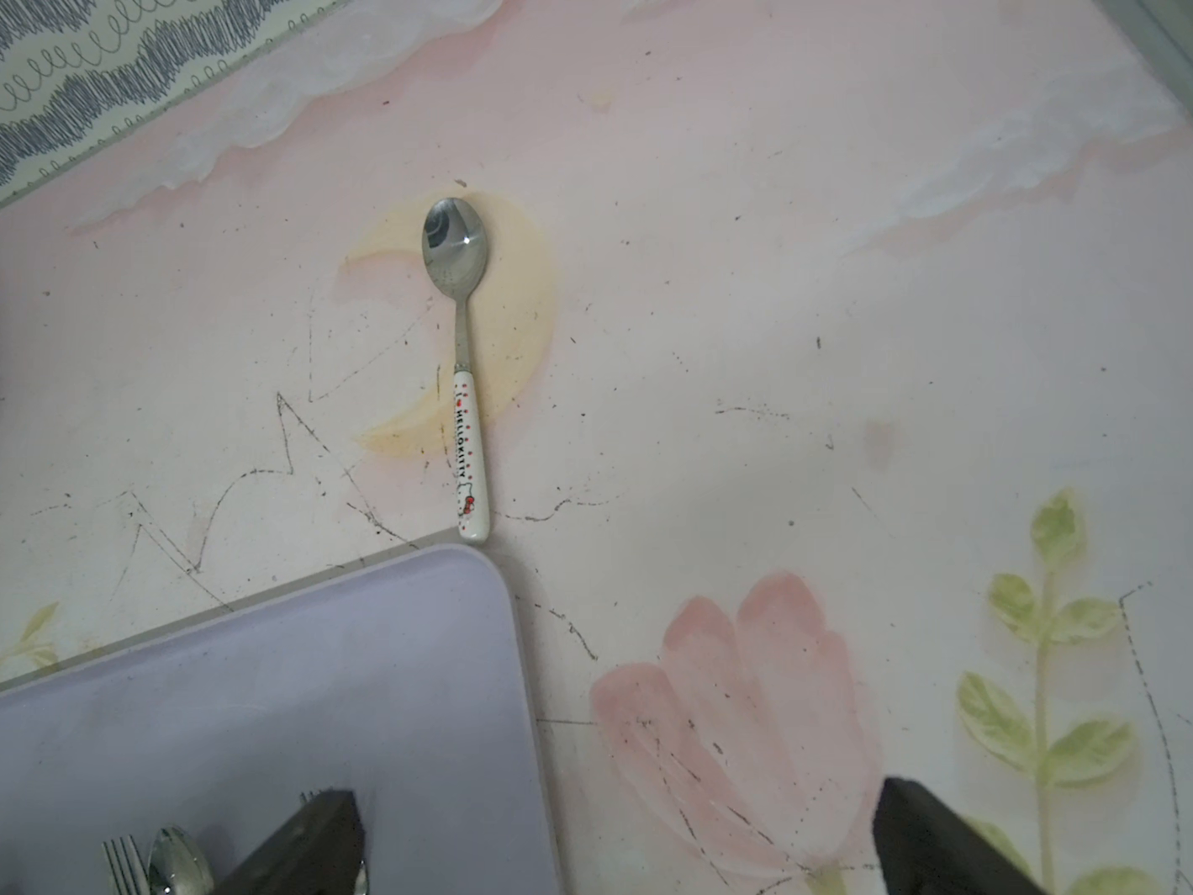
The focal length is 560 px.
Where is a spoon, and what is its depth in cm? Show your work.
Location: (178, 867)
Edge pixels: (148, 883), (209, 871)
Size in the image = sqrt((209 - 148)^2 + (883 - 871)^2) = 62 px
Actual size: about 2.8 cm
Depth = focal length * actual size / size in the image = 560 * 2.8 / 62 = 25.3 cm
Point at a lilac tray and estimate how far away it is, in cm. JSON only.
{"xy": [358, 685], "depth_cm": 26.3}
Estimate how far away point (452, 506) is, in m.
0.276
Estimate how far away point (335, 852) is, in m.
0.089
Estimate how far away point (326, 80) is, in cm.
38.2
